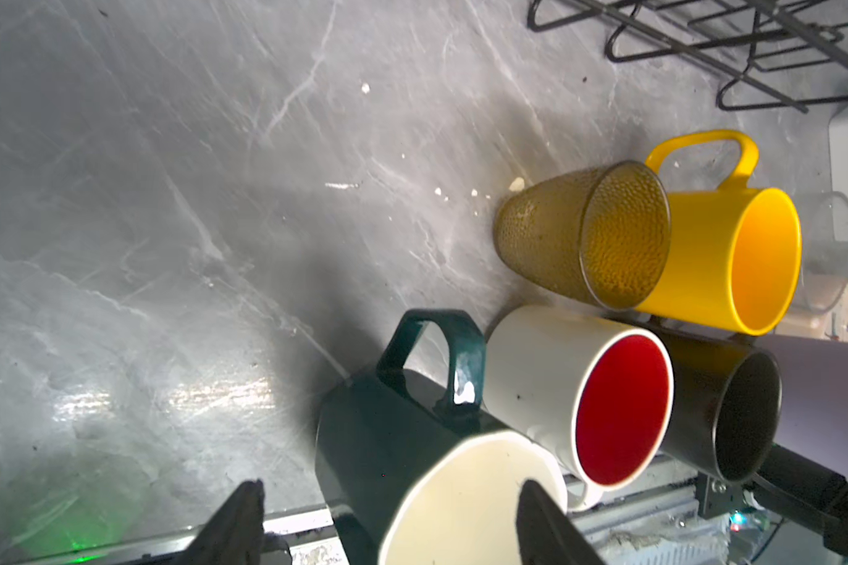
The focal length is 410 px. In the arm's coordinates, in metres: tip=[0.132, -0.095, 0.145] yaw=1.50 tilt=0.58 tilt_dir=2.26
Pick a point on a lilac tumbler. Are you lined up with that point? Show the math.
Lilac tumbler: pixel (846, 384)
Spot straight below the gripper: (273, 353)
Gap right in the picture ≈ 0.331 m
Gap up in the picture ≈ -0.030 m
Picture right, in the arm's axes = (cos(yaw), sin(yaw)) = (cos(1.50), sin(1.50)) = (0.071, 0.997)
Picture up, in the arm's axes = (-sin(yaw), cos(yaw)) = (-0.997, 0.071)
Move = gap right × picture right + gap up × picture up = 0.331 × (0.071, 0.997) + (-0.030) × (-0.997, 0.071) = (0.053, 0.328) m
New position = tip + move = (0.132, -0.095) + (0.053, 0.328) = (0.185, 0.233) m
Length of the move = √(0.053² + 0.328²) = 0.332 m
Lined up (within 0.02 m)? 0.332 ≥ 0.02, so no
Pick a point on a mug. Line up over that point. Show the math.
Mug: pixel (579, 374)
Spot straight below the gripper: (273, 353)
Gap right in the picture ≈ 0.138 m
Gap up in the picture ≈ -0.008 m
Picture right, in the arm's axes = (cos(yaw), sin(yaw)) = (cos(1.50), sin(1.50)) = (0.071, 0.997)
Picture up, in the arm's axes = (-sin(yaw), cos(yaw)) = (-0.997, 0.071)
Move = gap right × picture right + gap up × picture up = 0.138 × (0.071, 0.997) + (-0.008) × (-0.997, 0.071) = (0.018, 0.137) m
New position = tip + move = (0.132, -0.095) + (0.018, 0.137) = (0.150, 0.042) m
Length of the move = √(0.018² + 0.137²) = 0.138 m
Lined up to begin with (within 0.02 m)? 0.138 ≥ 0.02, so no
